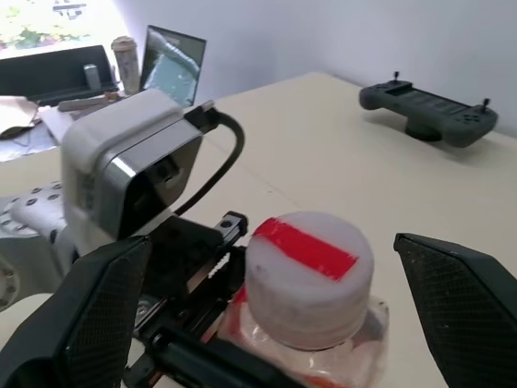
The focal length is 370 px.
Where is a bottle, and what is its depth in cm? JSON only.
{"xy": [304, 313], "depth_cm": 10.2}
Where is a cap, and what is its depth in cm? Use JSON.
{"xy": [308, 259], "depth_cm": 10.6}
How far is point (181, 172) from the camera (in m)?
0.149
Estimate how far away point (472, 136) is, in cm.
48.9
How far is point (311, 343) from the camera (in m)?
0.111
